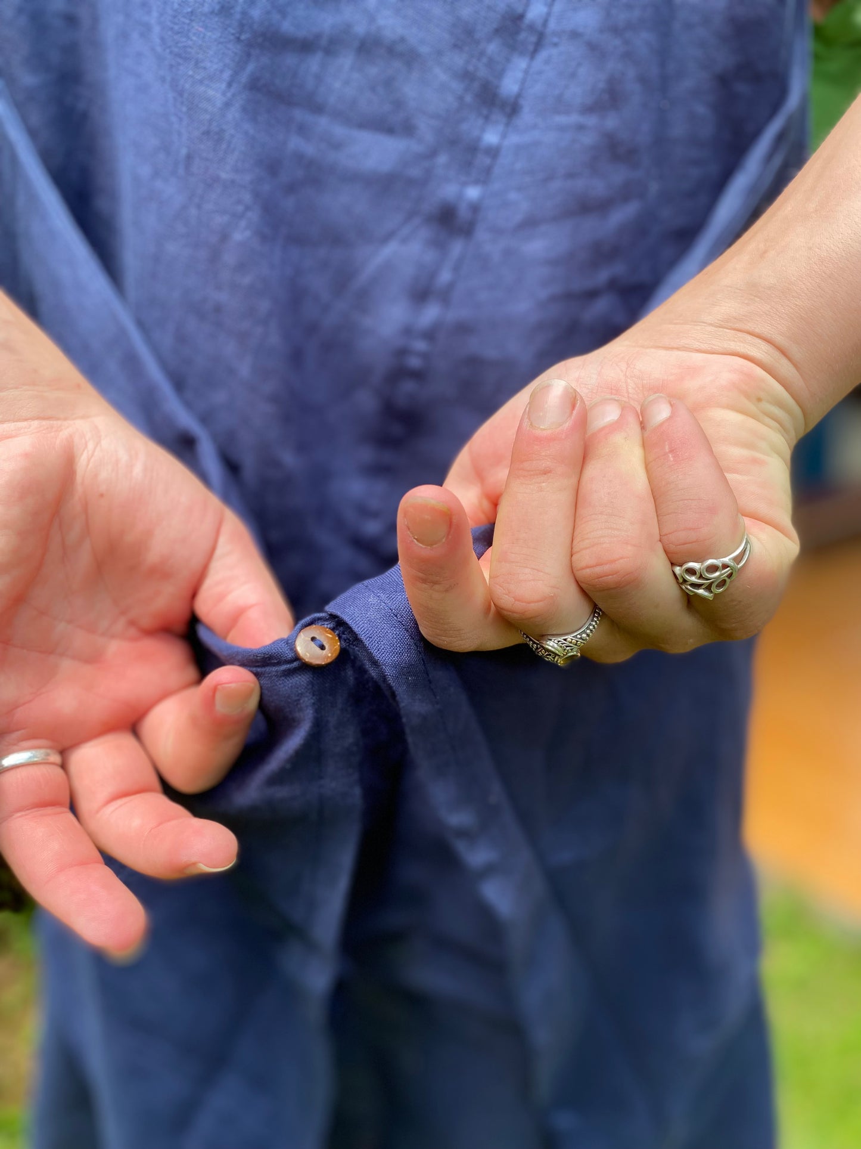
How long is it, the silver ring located at (x=712, y=572), in meters? Reply in plain English.
Answer:
Approximately 0.019 m.
